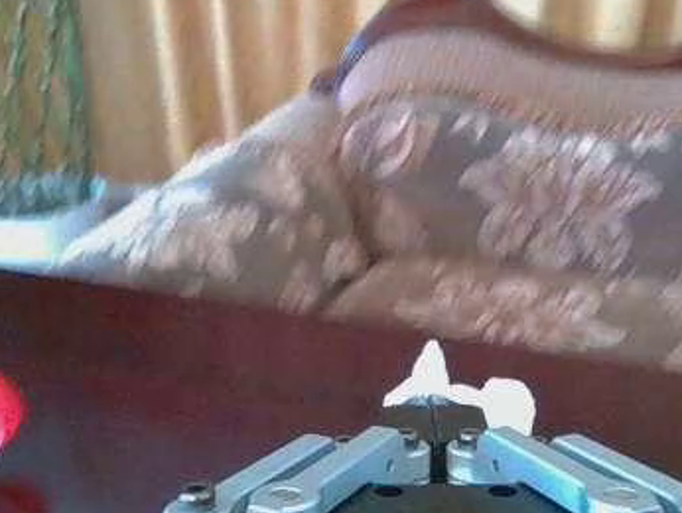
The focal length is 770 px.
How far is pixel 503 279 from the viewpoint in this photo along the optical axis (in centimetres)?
124.2

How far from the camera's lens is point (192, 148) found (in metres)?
2.444

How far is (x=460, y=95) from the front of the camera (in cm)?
134.5

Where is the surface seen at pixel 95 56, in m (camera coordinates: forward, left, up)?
(2.459, 0.769, 0.631)

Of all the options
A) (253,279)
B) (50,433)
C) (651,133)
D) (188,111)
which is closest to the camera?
(50,433)

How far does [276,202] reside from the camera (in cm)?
122.2

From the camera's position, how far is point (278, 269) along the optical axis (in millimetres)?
1149

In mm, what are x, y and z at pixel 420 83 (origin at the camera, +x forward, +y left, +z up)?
(1400, -147, 316)

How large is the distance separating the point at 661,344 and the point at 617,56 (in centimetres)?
61.7

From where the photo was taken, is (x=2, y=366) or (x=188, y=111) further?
(x=188, y=111)

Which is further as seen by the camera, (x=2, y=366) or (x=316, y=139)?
(x=316, y=139)

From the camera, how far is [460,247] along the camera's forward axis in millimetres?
1313

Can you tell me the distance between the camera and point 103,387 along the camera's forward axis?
0.391 m

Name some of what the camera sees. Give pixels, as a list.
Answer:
- wad (430, 366)

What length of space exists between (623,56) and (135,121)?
5.363 ft

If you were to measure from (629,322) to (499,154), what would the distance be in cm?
35.4

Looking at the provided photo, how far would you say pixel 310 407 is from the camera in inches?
14.51

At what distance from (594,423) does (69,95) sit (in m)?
1.664
